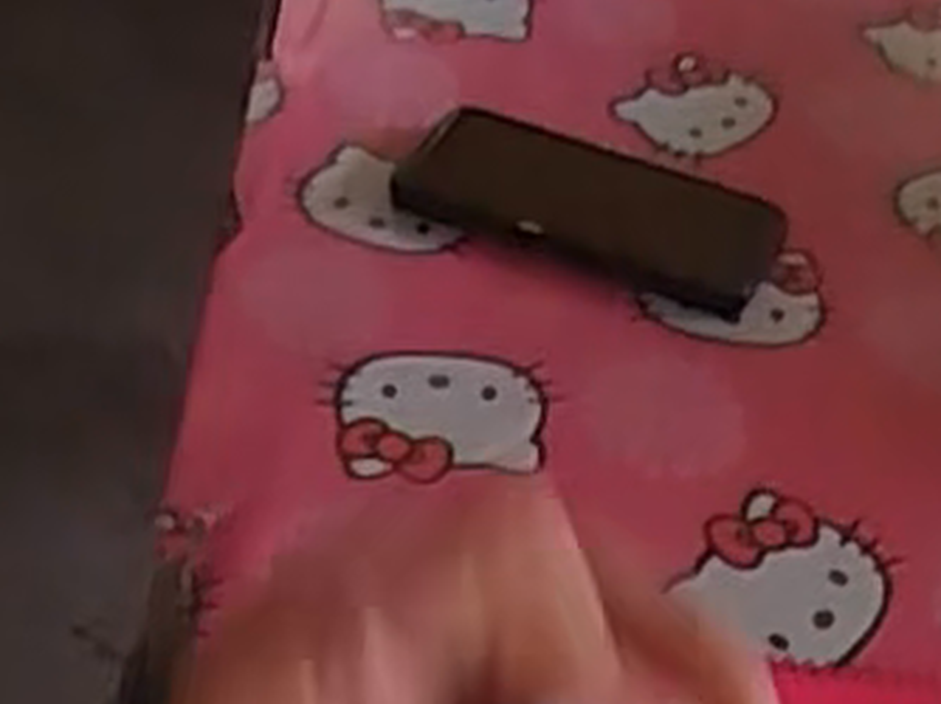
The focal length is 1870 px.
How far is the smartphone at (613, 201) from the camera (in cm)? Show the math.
Opposite edges: (411, 150), (773, 270)
Physical size parallel to the image plane ~ 16.9 cm
Size in the image = sqrt((773 - 411)**2 + (270 - 150)**2) = 381 px
Depth = focal length * physical size / size in the image = 1870 * 16.9 / 381 = 82.9 cm
